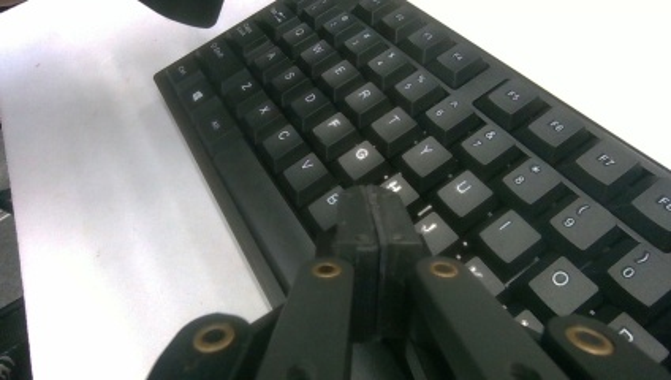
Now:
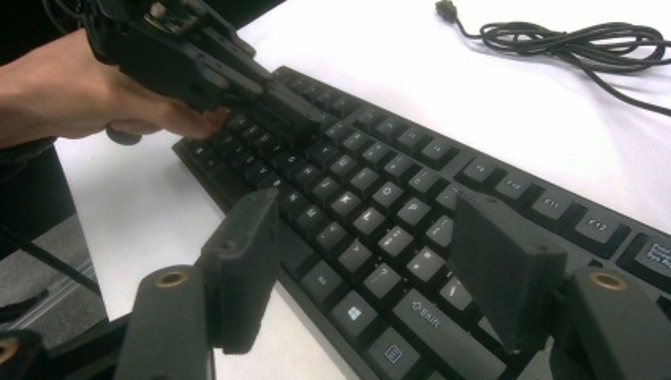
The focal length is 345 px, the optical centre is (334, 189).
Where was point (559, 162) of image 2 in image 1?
out of view
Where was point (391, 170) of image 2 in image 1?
[568, 231]
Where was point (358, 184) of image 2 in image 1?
[498, 246]
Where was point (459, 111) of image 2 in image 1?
[657, 107]
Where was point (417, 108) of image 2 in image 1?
[573, 84]
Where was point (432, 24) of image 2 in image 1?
out of view
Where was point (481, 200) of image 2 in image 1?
on the gripper
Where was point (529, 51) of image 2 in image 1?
out of view
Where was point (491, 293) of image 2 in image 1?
on the gripper
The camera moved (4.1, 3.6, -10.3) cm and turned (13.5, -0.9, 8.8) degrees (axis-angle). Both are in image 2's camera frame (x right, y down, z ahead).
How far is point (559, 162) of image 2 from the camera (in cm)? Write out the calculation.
Same point in image 1: out of view, so can't triangulate
Estimated depth ≈ 19.8 cm
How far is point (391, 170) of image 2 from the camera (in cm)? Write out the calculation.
Same point in image 1: (568, 231)
Lens distortion: small
Without the rotation = (568, 231) rotated by (-13.5, 0.9, -8.8) degrees = (597, 278)
Parallax in x = 597 − 391 = 206 px
Pixels from centre = 597 − 334 = 263 px
Depth = (focal length × move right − pixels from centre × move ahead) ÷ parallax = (345 × 4.1 − 263 × (-10.3)) ÷ 206 = (1414.5 − (-2708.9)) ÷ 206 = 4123.4 ÷ 206 = 20.0 cm
